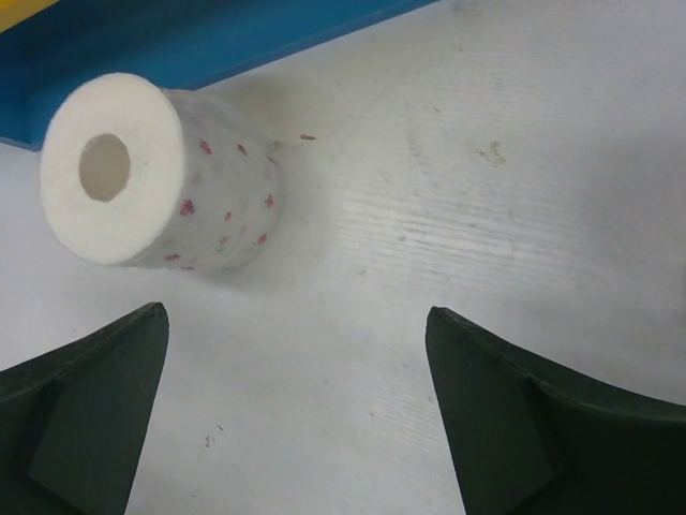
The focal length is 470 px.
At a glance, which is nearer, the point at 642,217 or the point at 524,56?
the point at 642,217

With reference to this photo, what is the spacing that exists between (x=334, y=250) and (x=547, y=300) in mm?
134

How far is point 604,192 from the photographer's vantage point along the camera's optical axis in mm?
269

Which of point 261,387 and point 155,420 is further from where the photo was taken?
point 155,420

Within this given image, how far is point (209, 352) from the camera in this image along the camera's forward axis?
0.350m

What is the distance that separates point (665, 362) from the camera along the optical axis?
0.835 ft

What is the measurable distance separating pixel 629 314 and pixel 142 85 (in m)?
0.290

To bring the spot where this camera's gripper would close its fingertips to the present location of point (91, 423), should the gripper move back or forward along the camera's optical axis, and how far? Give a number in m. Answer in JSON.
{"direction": "back", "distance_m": 0.057}

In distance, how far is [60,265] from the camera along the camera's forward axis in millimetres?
411

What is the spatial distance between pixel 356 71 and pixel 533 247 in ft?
0.540

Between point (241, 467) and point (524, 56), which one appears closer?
point (524, 56)

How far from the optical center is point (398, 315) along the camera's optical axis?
303 mm

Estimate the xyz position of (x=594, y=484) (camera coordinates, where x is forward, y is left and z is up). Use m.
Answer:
(0.068, -0.035, -0.032)

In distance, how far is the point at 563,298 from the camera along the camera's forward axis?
0.272m

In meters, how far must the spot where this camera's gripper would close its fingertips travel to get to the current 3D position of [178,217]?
0.120

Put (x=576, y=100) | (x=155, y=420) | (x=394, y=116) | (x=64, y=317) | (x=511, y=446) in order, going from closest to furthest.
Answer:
(x=511, y=446) → (x=576, y=100) → (x=394, y=116) → (x=155, y=420) → (x=64, y=317)

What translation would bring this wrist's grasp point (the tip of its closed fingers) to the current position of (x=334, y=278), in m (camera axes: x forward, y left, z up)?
(0.171, -0.009, 0.004)

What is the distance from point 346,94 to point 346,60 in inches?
0.98

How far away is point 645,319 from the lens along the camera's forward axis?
259 mm

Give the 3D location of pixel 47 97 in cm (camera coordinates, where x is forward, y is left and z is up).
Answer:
(41.2, 27.7, 15.1)

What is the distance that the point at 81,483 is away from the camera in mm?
88

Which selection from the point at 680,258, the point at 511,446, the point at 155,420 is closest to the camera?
the point at 511,446

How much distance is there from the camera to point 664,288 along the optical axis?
25.7cm

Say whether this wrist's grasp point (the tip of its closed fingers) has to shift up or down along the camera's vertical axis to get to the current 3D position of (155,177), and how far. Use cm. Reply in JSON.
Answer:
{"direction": "up", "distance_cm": 5.9}

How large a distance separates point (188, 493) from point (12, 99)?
1.261 feet

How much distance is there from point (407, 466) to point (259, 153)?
0.735ft

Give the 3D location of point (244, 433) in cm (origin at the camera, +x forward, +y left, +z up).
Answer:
(33.5, 7.2, -12.9)
